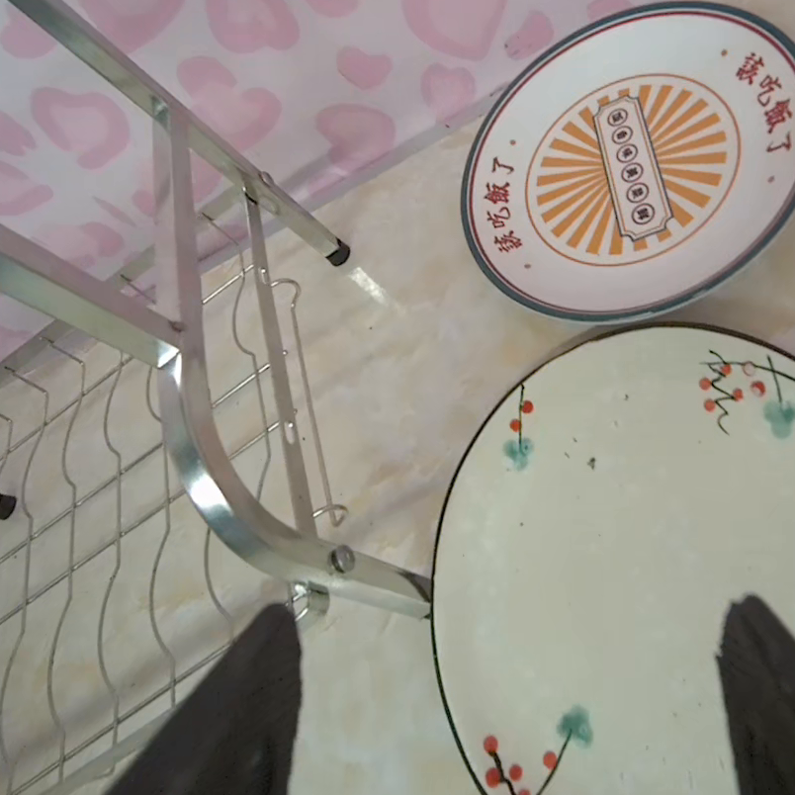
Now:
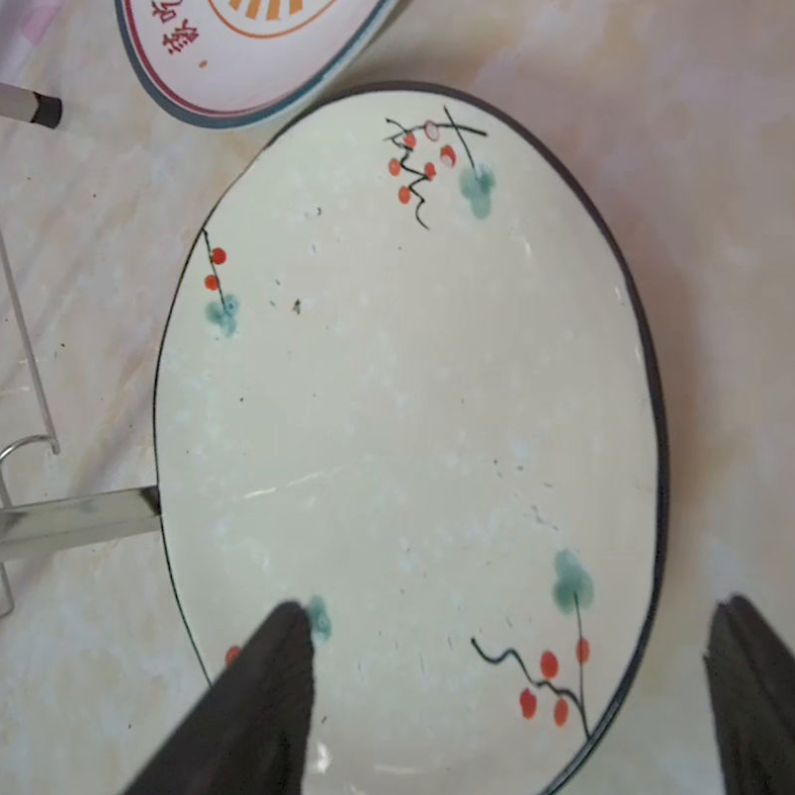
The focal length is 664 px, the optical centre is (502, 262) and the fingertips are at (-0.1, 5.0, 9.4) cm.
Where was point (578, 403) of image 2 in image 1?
out of view
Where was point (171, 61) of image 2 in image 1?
[499, 256]
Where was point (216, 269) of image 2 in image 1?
[521, 416]
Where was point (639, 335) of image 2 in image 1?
out of view
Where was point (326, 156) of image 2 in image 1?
[645, 361]
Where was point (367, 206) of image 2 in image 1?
[673, 404]
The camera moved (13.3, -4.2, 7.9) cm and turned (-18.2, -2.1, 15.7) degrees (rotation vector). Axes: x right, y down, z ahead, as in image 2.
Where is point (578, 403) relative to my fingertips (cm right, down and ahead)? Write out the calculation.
Same point in image 1: out of view, so can't triangulate
Depth by eye ≈ 17.3 cm
Right of the camera ≈ 2.0 cm
Down from the camera ≈ 3.4 cm
From the fingertips = (right, down, depth) − fingertips = (2.0, 3.4, 17.3) − (-0.1, 5.0, 9.4) = (2.1, -1.6, 7.9) cm
Would the fingertips close on that exact spot? no
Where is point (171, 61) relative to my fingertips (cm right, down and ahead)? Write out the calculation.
Same point in image 1: (499, 256)
Lens distortion: small
Corrected for the turn = (499, 256) rotated by (18.2, 2.1, -15.7) degrees = (492, 37)
Parallax in x = 492 − 171 = 321 px
Pixels from centre = 492 − 502 = -10 px
Depth = (focal length × move right − pixels from centre × move ahead) ÷ parallax = (664 × 13.3 − (-10) × 7.9) ÷ 321 = (8831.2 − (-79)) ÷ 321 = 8910.2 ÷ 321 = 27.8 cm
Right of the camera ≈ -13.9 cm
Down from the camera ≈ -7.9 cm
From the fingertips = (right, down, depth) − fingertips = (-13.9, -7.9, 27.8) − (-0.1, 5.0, 9.4) = (-13.8, -12.9, 18.4) cm
Would the fingertips close on that exact spot? no
